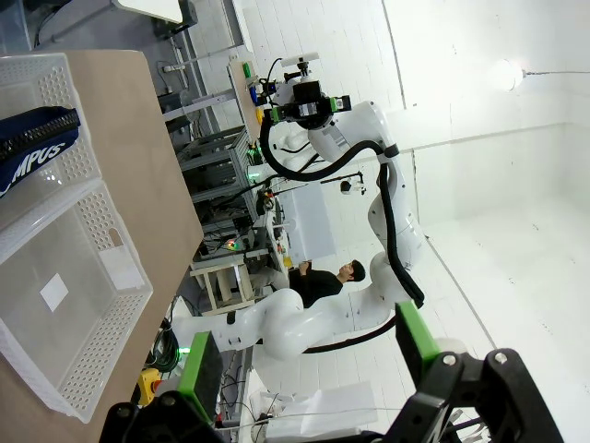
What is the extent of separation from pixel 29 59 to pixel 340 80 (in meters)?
3.829

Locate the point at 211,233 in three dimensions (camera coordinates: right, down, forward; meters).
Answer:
(-0.731, 0.060, 2.851)

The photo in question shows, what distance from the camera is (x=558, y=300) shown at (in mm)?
2750

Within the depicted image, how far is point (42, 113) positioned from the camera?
0.347 metres

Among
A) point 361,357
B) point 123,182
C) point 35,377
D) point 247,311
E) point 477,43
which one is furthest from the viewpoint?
point 477,43

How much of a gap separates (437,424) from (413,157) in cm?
445.2

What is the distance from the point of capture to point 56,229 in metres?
0.415

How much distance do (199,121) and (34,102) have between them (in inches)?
144.00

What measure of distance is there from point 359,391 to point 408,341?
131.0 centimetres

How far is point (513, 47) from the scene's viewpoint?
3226mm

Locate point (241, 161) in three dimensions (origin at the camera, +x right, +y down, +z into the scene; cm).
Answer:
(-39.7, -48.1, 242.7)

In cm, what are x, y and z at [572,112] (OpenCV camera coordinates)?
(413.5, -171.2, 352.4)

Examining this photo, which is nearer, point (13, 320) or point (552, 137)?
point (13, 320)

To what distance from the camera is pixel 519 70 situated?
10.590 ft

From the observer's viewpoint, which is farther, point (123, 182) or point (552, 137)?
point (552, 137)

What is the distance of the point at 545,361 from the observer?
2.265 m

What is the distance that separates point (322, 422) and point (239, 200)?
6.660 ft

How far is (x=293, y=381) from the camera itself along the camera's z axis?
9.786 feet

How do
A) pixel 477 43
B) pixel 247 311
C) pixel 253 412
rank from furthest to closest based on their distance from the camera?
pixel 477 43 > pixel 253 412 > pixel 247 311

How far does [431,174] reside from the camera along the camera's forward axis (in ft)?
14.010

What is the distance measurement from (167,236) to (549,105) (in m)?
5.110

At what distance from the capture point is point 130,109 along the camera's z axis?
69.6cm
